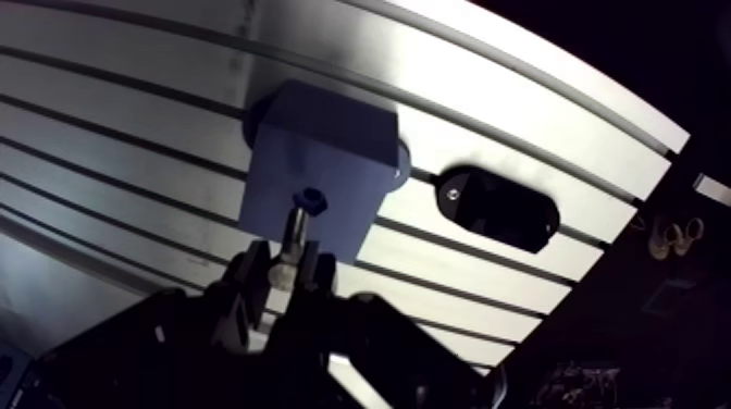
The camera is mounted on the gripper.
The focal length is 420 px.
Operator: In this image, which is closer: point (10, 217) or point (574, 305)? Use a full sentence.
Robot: Weighing point (10, 217) against point (574, 305) for camera distance, the nearer is point (10, 217).
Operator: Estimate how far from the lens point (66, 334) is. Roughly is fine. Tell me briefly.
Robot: The z-distance from the camera to point (66, 334) is 48 cm.
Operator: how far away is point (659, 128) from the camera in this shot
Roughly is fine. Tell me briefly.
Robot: In camera coordinates, point (659, 128) has a depth of 25 cm.
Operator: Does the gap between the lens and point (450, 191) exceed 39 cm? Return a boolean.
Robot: false
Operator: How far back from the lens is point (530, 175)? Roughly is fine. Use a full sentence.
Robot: Seen from the camera, point (530, 175) lies at a depth of 28 cm.
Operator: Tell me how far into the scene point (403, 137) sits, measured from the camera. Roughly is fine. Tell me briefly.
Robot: The picture puts point (403, 137) at a depth of 28 cm.
